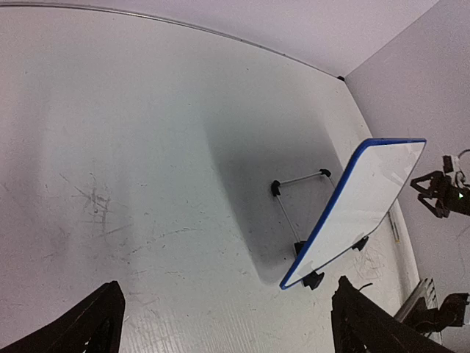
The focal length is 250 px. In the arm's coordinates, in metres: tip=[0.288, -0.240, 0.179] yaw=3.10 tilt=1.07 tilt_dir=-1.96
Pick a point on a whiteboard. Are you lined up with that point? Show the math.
Whiteboard: at (380, 165)
Going straight down, the gripper lands at: (139, 295)
Offset right in the picture ≈ 0.189 m
Offset up in the picture ≈ 0.122 m
Picture right, in the arm's axes = (cos(yaw), sin(yaw)) = (cos(3.10), sin(3.10)) = (-0.999, 0.042)
Picture up, in the arm's axes = (-sin(yaw), cos(yaw)) = (-0.042, -0.999)
Move = offset right × picture right + offset up × picture up = 0.189 × (-0.999, 0.042) + 0.122 × (-0.042, -0.999) = (-0.194, -0.114) m
Goal = tip + move = (0.288, -0.240) + (-0.194, -0.114) = (0.094, -0.354) m
Distance to move = √((-0.194)² + (-0.114)²) = 0.225 m
Lined up (within 0.02 m)? 0.225 ≥ 0.02, so no
